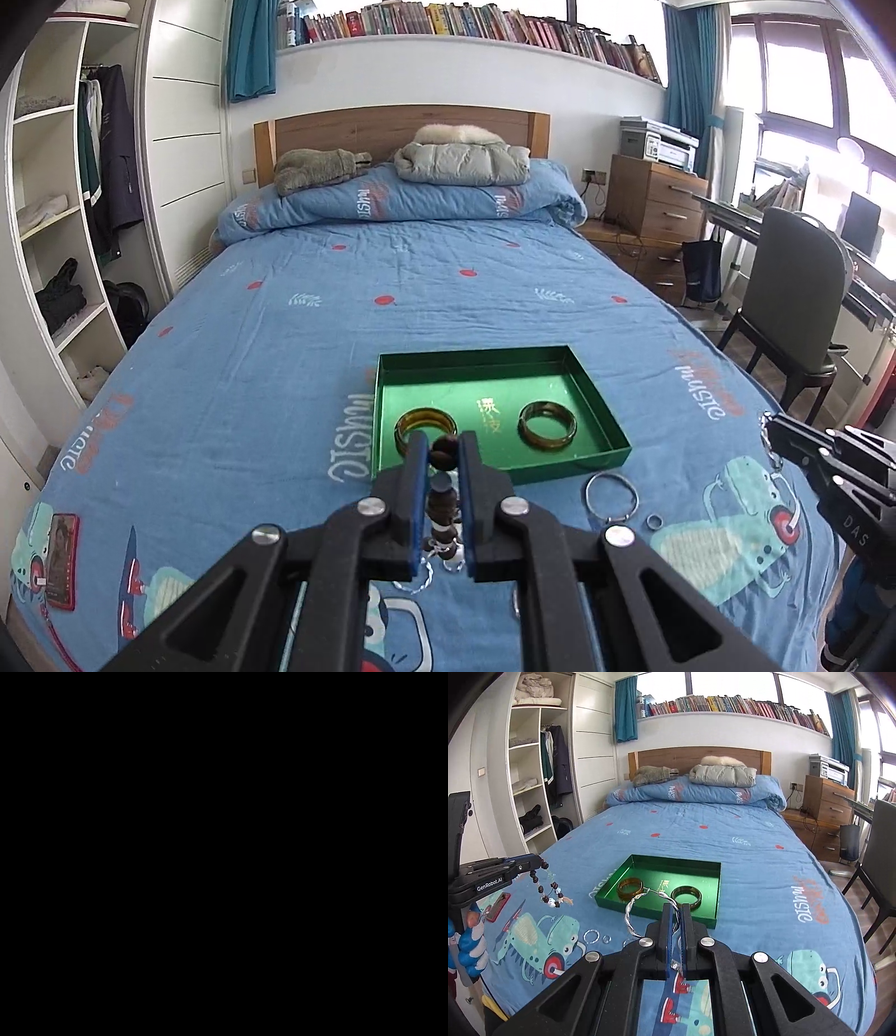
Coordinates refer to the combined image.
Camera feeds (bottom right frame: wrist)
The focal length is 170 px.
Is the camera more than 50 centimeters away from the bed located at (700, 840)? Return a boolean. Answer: true
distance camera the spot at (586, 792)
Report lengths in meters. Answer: about 1.451 meters
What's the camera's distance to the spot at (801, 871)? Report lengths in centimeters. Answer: about 49.3 centimeters
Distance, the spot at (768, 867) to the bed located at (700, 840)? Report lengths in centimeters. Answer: about 31.0 centimeters
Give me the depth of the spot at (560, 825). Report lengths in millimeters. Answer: about 1384 millimeters
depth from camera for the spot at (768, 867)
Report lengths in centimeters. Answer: about 53.1 centimeters
